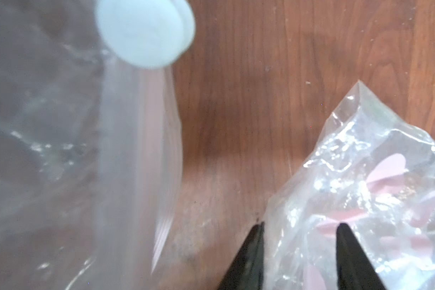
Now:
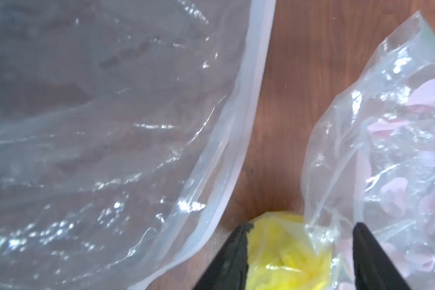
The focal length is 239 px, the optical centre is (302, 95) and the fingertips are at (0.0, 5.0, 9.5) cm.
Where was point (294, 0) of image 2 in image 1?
[246, 66]
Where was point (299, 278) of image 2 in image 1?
out of view
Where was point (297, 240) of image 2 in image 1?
out of view
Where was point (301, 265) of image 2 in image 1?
out of view
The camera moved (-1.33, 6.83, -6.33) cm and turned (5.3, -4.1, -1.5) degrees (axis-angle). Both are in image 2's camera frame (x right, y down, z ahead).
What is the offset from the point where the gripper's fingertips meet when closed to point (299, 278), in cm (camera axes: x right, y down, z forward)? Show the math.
In image 1: out of view, so can't triangulate
Depth by eye ~ 14.4 cm
Right of the camera ~ -0.2 cm
Down from the camera ~ 10.3 cm
From the fingertips = (right, down, depth) - fingertips = (-0.2, 10.3, 14.4) - (0.0, 5.0, 9.5) = (-0.2, 5.3, 4.9) cm
Is that point where the fingertips would close? no
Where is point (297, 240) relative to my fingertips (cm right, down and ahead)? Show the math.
In image 1: out of view, so can't triangulate
Depth by eye ~ 15.6 cm
Right of the camera ~ -0.3 cm
Down from the camera ~ 8.8 cm
From the fingertips = (right, down, depth) - fingertips = (-0.3, 8.8, 15.6) - (0.0, 5.0, 9.5) = (-0.3, 3.8, 6.1) cm
Is that point where the fingertips would close? no
